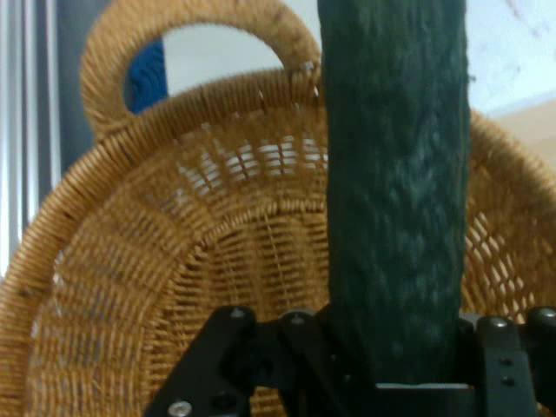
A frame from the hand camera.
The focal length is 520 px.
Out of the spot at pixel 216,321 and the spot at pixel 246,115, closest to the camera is the spot at pixel 216,321.
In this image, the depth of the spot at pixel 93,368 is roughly 27.9 cm.
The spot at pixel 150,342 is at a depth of 29.5 cm.
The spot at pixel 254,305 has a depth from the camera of 28.9 cm.
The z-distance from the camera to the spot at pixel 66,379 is 26.8 cm.
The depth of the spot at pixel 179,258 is 30.0 cm.
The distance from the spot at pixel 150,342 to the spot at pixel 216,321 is 17.7 cm.
